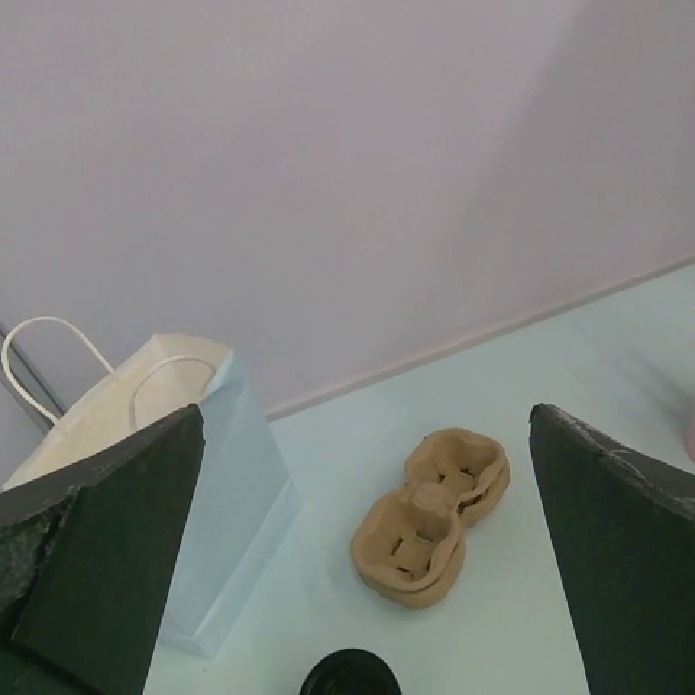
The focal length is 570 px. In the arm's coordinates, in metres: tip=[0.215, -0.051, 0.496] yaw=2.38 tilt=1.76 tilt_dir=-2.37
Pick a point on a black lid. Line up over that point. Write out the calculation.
Black lid: at (351, 672)
Where the gripper would land: below the picture
Gap right in the picture: about -0.095 m
Gap up in the picture: about 0.096 m
Picture right, in the arm's axes = (cos(yaw), sin(yaw)) = (cos(2.38), sin(2.38)) = (-0.724, 0.690)
Picture up, in the arm's axes = (-sin(yaw), cos(yaw)) = (-0.690, -0.724)
Move = gap right * picture right + gap up * picture up = -0.095 * (-0.724, 0.690) + 0.096 * (-0.690, -0.724) = (0.003, -0.135) m
Target = tip + move = (0.215, -0.051) + (0.003, -0.135) = (0.218, -0.186) m
Length of the move = sqrt(0.003^2 + (-0.135)^2) = 0.135 m
Lined up to begin with (within 0.02 m)? 0.135 >= 0.02, so no
